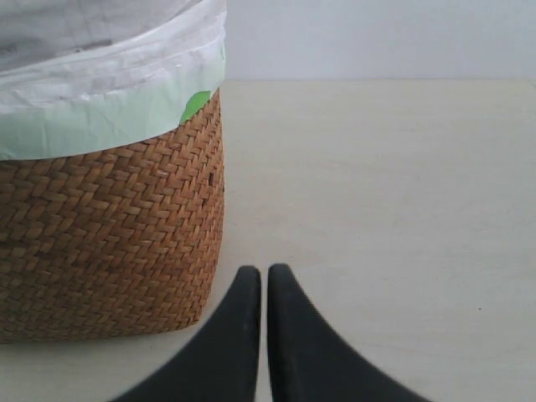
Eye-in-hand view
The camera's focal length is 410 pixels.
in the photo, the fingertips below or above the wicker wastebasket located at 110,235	below
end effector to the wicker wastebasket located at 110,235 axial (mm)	104
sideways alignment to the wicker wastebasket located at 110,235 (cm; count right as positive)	-8
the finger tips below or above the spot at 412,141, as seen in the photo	below
